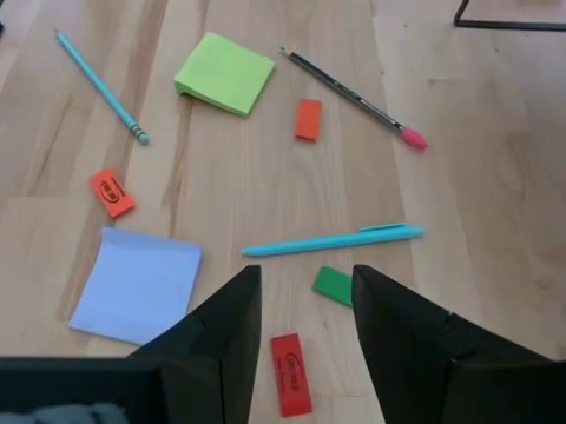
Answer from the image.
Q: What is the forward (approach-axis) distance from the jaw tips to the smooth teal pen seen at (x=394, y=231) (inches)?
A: 7.2 inches.
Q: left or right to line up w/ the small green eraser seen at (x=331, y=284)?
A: Right for the small green eraser seen at (x=331, y=284).
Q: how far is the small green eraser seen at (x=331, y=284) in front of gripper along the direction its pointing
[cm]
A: About 15.0 centimeters, forward only.
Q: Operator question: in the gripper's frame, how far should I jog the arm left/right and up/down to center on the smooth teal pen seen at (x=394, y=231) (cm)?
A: Move the gripper 8.9 centimeters to the right and 6.4 centimeters down.
